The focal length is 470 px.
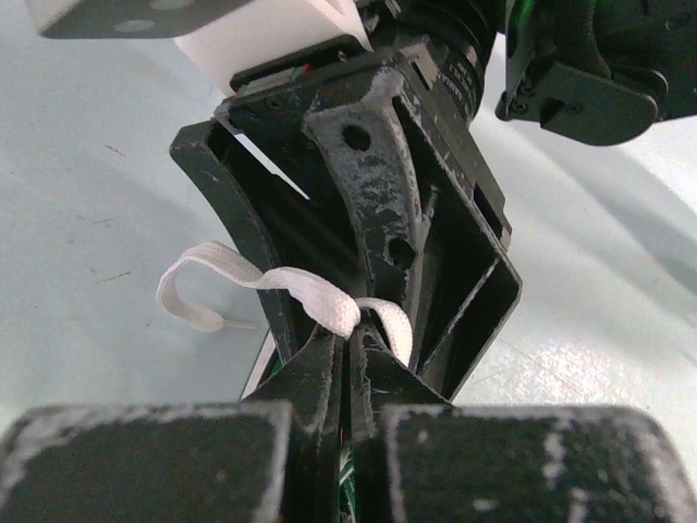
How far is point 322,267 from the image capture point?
169 millimetres

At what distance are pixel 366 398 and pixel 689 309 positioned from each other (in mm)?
452

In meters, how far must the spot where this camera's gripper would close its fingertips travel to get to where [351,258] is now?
0.032

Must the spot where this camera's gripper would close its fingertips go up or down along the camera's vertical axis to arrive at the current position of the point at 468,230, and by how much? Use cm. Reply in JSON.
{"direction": "up", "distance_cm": 2.7}

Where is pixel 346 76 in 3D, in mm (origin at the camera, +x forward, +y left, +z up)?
(110, 0, 44)

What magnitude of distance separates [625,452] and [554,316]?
13.13 inches

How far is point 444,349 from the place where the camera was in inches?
6.30

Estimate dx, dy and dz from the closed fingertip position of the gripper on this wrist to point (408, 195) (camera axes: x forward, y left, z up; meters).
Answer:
(-0.035, -0.015, 0.034)

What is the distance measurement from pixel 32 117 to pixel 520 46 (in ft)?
0.742

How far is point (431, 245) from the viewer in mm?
149

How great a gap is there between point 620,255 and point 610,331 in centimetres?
7.5

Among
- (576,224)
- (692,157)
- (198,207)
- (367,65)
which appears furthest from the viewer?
(692,157)

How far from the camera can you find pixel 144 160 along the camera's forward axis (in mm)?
244

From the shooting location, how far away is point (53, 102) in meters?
0.233

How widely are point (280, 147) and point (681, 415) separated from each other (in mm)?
392

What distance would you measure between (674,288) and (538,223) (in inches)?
6.42

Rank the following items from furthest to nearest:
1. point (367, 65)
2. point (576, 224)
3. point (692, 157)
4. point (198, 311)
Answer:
point (692, 157)
point (576, 224)
point (198, 311)
point (367, 65)

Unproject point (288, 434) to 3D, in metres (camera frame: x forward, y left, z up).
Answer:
(0.037, 0.005, -0.013)

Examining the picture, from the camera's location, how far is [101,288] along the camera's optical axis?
217 millimetres

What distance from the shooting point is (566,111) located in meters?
0.178

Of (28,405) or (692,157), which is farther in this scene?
(692,157)

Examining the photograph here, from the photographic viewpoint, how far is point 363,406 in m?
0.074

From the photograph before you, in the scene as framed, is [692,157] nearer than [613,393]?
No

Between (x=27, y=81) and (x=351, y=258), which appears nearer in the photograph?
(x=351, y=258)

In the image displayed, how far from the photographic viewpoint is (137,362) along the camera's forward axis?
213 mm

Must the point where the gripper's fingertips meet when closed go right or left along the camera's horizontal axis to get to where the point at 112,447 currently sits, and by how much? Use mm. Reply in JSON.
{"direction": "left", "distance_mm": 16}

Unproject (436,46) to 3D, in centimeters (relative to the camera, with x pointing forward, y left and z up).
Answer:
(15.3, -2.9, 7.1)
